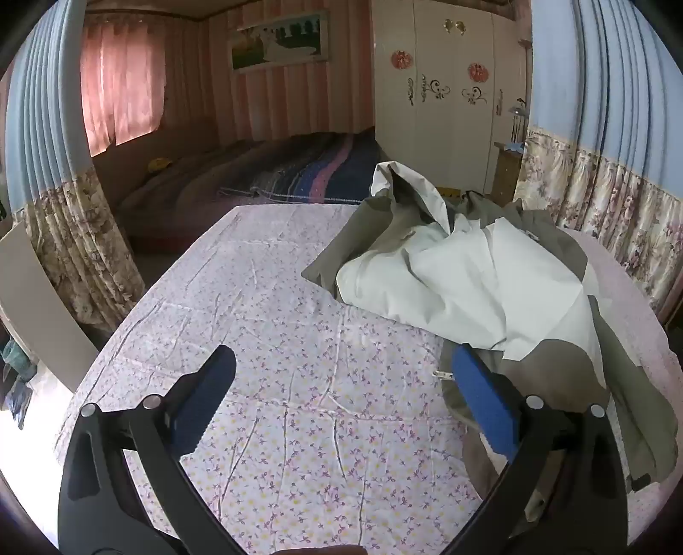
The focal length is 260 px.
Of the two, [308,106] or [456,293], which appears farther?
[308,106]

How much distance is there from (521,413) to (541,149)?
715mm

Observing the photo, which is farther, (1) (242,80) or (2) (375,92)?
(1) (242,80)

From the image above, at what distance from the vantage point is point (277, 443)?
0.659ft

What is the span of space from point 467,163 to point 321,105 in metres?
1.806

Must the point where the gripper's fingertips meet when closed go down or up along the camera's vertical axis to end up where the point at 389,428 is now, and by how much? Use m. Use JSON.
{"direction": "down", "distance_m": 0.108}

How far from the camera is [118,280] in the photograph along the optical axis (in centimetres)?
93.2

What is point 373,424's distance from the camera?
216 mm

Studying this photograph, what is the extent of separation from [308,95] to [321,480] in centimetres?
340.0

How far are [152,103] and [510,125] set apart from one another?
3.762 meters

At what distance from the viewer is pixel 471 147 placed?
219.8cm

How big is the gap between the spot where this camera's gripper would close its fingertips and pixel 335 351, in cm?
16.7

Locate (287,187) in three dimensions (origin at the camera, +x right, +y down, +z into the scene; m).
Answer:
(-0.297, -0.483, 1.380)

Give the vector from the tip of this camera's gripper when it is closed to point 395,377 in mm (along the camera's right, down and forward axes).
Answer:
(57, 73, 127)

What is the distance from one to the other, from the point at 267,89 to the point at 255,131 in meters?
0.616

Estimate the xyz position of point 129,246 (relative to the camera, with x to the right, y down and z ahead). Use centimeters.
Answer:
(-186.0, -24.3, 175.3)

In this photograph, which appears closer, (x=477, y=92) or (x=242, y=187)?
(x=242, y=187)

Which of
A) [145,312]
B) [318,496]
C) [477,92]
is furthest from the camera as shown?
[477,92]

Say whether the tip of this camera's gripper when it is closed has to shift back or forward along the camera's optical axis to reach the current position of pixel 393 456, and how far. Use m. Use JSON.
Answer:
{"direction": "forward", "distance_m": 0.058}

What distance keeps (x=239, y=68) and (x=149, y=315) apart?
355.3 centimetres

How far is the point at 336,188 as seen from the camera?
1.342 m

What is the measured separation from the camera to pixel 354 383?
25.5cm

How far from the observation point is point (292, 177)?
55.96 inches

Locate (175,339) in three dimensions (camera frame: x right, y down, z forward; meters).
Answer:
(-0.224, 0.087, 0.296)

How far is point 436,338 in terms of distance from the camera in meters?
0.294

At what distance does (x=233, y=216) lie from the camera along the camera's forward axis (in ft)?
1.955

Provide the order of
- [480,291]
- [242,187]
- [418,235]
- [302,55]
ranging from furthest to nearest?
1. [302,55]
2. [242,187]
3. [418,235]
4. [480,291]
